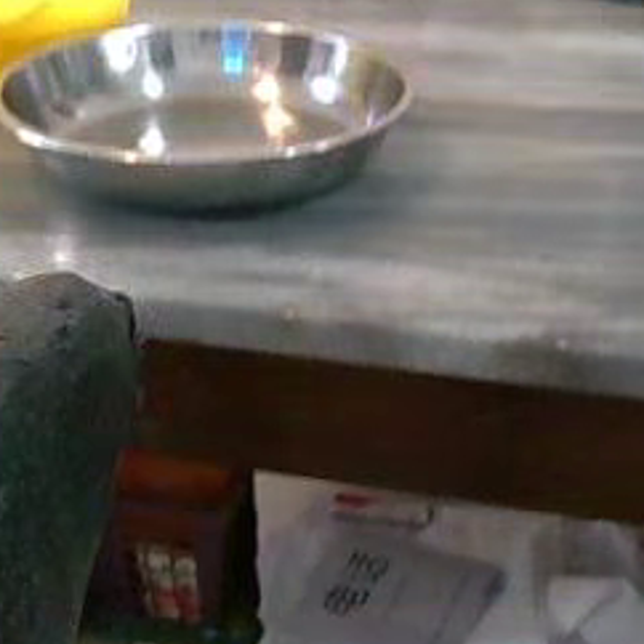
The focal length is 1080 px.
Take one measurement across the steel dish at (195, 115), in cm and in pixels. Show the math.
Real size ~ 14.1 cm
Edge pixels: (1, 122), (403, 109)
Size in the image = sqrt((403 - 1)**2 + (122 - 109)**2) = 402 px
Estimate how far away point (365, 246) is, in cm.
35.3
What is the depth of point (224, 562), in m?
1.04
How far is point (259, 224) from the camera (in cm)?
36.2
